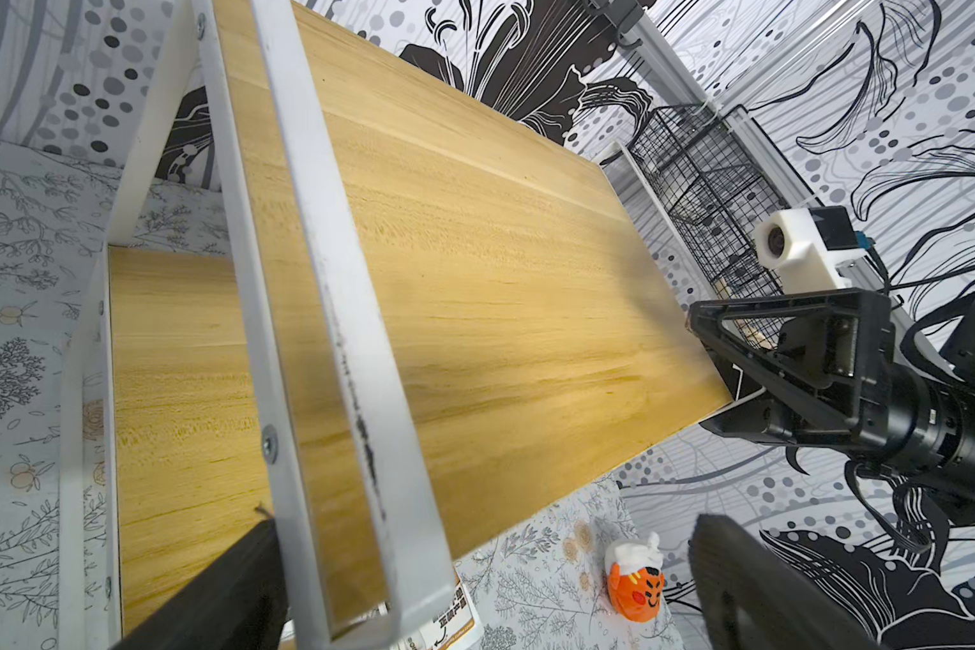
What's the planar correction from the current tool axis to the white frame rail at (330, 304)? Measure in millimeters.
30 millimeters to the left and 49 millimeters up
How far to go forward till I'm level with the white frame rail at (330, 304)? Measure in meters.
Approximately 0.010 meters
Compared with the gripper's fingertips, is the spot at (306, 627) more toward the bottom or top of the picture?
Bottom
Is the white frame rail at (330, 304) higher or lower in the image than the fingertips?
Higher
